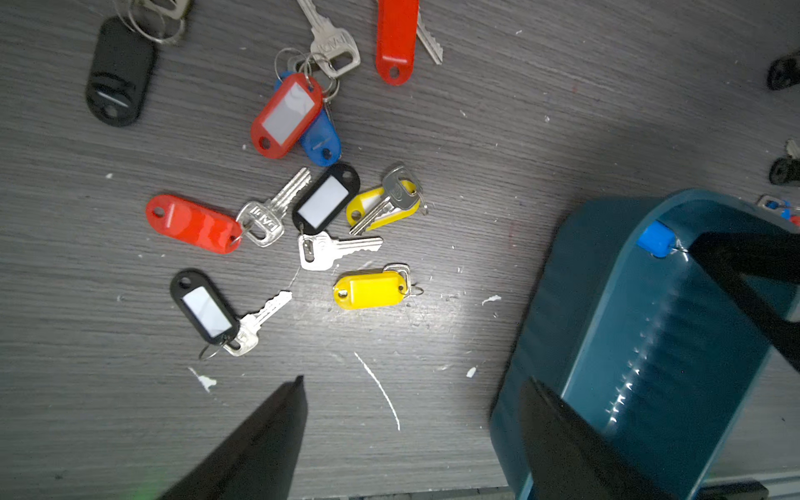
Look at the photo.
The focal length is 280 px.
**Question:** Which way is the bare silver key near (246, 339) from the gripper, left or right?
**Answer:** Left.

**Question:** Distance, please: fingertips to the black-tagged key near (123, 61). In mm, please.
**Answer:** Roughly 195 millimetres.

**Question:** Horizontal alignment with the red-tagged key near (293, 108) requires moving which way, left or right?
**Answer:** Left.

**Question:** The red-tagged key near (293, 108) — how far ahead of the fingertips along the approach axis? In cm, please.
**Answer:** Roughly 10.1 centimetres.

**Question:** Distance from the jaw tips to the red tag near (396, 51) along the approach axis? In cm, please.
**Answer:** Roughly 12.4 centimetres.

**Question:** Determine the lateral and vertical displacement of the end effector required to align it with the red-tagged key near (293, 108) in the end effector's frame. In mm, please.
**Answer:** Left 60 millimetres; up 80 millimetres.

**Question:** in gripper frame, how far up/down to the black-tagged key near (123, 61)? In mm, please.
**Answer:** Up 100 millimetres.

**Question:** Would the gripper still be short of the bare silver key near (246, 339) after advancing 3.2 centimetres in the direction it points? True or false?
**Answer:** True.

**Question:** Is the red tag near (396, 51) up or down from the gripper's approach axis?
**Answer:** Up.

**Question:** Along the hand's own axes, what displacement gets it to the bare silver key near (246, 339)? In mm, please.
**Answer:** Left 104 millimetres; down 47 millimetres; forward 74 millimetres.

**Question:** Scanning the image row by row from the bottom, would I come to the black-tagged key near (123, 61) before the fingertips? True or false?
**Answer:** False.

